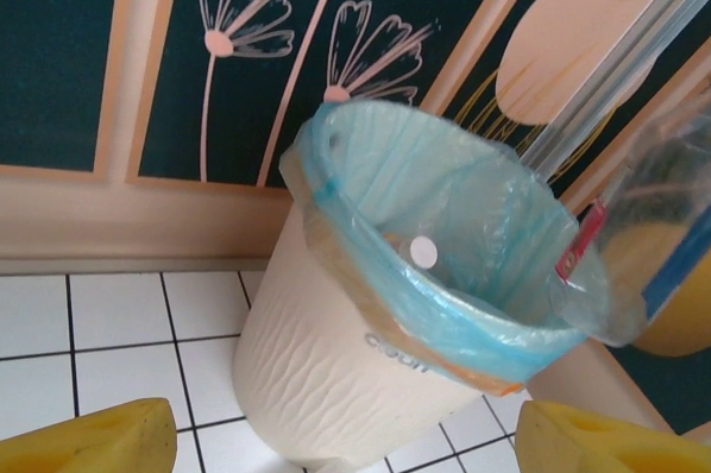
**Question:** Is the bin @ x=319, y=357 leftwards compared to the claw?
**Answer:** yes

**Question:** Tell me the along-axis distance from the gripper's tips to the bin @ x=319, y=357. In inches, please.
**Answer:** Along where the gripper points, the separation between its tips and the bin @ x=319, y=357 is 8.8 in.

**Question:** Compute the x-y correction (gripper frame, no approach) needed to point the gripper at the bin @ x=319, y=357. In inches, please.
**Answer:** In the gripper frame, pointing the fingers straight at the bin @ x=319, y=357 calls for a shift of 0.7 in left and 6.5 in down.

